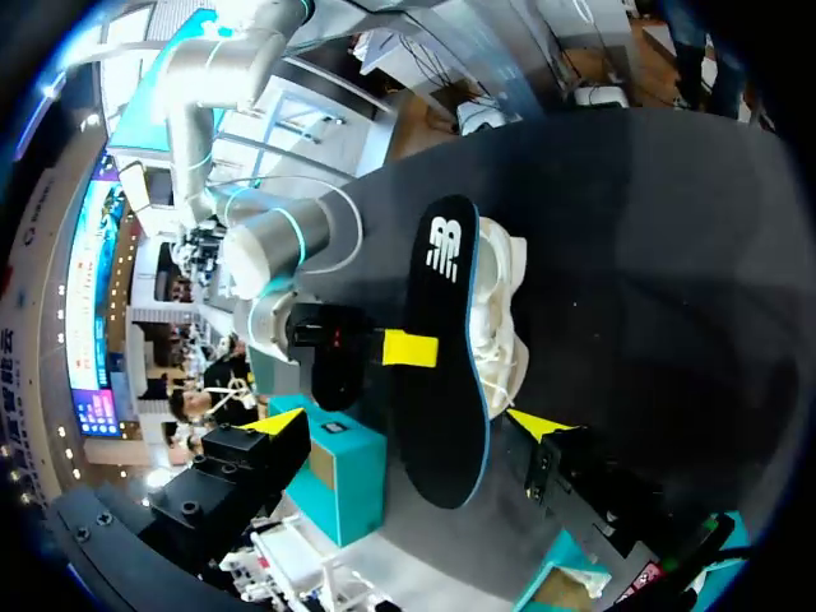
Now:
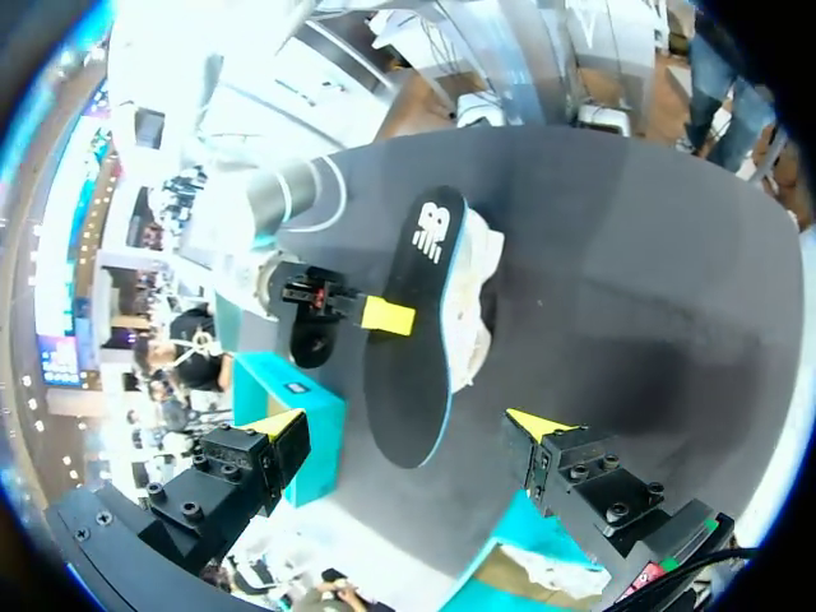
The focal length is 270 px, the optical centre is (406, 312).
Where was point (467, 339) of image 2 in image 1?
[502, 358]
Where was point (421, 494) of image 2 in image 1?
[471, 523]
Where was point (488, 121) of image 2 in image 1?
[490, 125]
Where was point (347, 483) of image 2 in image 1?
[394, 519]
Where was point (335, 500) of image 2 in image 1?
[384, 536]
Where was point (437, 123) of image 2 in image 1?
[442, 137]
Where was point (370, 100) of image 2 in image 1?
[372, 127]
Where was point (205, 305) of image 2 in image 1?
[241, 352]
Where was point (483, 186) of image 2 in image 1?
[495, 191]
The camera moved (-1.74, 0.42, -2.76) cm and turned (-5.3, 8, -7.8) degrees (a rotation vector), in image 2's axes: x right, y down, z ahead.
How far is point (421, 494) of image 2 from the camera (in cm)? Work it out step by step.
Same point in image 1: (471, 523)
Lens distortion: too large to triangulate
Estimated depth ≈ 46.2 cm
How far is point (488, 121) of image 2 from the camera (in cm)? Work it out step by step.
Same point in image 1: (490, 125)
Lens distortion: too large to triangulate
Estimated depth ≈ 87.2 cm
